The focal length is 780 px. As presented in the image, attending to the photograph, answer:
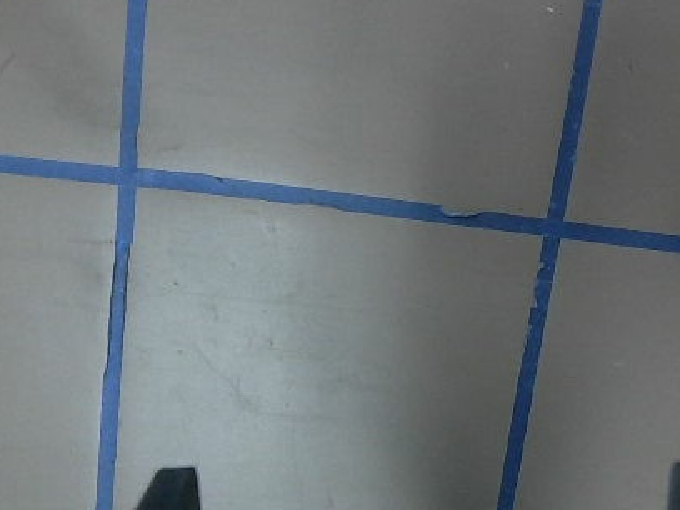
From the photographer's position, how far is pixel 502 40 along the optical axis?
1.380 ft

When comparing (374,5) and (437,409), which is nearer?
(374,5)

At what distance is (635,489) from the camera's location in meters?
0.45

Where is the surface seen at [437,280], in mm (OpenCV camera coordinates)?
(55, 15, 440)

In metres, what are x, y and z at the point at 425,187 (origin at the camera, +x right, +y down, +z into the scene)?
(0.048, -0.037, 0.433)

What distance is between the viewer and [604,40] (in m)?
0.42

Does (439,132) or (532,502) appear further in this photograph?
(532,502)

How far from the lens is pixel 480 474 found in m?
0.46

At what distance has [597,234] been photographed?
0.43 meters

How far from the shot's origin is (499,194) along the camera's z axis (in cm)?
43.2

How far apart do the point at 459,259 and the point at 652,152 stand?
0.12 m

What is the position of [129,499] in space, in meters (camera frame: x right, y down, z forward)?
(-0.126, 0.146, 0.465)

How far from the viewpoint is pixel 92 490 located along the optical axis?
1.524 feet

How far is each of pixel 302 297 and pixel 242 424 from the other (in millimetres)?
84

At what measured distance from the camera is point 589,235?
433 millimetres

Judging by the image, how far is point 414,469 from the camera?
0.46m

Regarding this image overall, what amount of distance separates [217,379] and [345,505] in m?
0.11

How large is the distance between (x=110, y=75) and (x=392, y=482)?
27.9 cm

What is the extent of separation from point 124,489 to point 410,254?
22.0 cm

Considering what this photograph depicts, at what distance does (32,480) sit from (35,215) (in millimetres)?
158
